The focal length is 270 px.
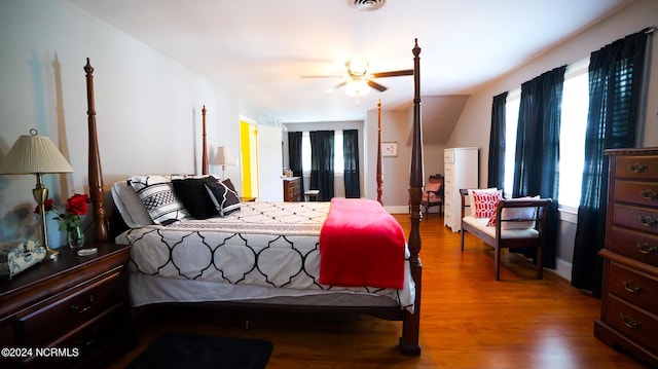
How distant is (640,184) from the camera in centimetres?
153

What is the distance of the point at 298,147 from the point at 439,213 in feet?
13.2

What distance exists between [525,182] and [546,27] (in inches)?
64.9

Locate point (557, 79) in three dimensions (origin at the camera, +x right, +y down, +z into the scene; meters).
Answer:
(2.30, -1.06, 2.69)

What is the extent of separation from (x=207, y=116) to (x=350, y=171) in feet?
14.6

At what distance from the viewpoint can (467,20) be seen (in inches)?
84.0

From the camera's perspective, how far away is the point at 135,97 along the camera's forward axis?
2.40 meters

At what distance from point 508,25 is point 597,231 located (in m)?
1.85

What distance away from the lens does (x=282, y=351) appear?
5.64ft

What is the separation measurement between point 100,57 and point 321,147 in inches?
218

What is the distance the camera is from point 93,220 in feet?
6.57

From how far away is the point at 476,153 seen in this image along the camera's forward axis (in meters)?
4.32

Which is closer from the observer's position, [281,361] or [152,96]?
[281,361]

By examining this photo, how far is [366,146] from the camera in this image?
6.15 meters

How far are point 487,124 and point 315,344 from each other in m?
4.03

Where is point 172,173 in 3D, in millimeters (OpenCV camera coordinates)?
(-1699, -123, 2896)

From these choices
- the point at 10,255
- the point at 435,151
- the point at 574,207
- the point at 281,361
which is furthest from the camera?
the point at 435,151

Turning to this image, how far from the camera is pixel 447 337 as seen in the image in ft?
5.96

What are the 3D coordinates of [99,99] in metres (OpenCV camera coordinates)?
(-1.78, -0.66, 2.08)

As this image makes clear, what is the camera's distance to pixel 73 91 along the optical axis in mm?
1877

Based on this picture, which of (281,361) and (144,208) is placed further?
(144,208)

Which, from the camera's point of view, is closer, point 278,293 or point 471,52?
point 278,293

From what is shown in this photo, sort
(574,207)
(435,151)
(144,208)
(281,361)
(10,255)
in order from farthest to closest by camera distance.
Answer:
(435,151)
(574,207)
(144,208)
(281,361)
(10,255)
